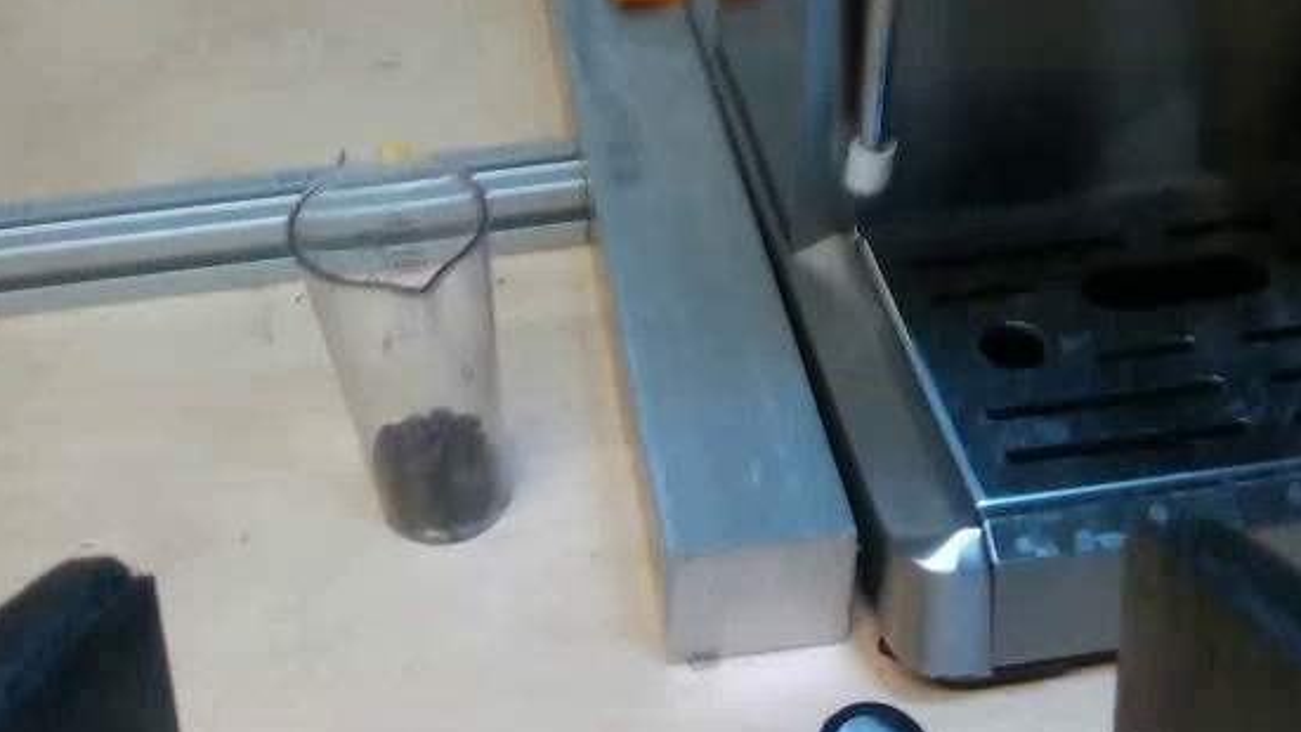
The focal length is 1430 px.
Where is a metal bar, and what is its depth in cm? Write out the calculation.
Position in the image: (204, 234)
Opposite edges: (201, 185), (214, 286)
Apparent span = sqrt((214 - 201)^2 + (286 - 185)^2) = 102 px
Real span ≈ 3.6 cm
Distance from the camera = focal length * real span / apparent span = 1430 * 3.6 / 102 = 50.5 cm
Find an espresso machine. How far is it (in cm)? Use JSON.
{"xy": [1028, 79], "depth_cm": 41.8}
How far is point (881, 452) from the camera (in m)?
0.386
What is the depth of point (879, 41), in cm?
39.1
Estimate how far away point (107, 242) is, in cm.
49.7
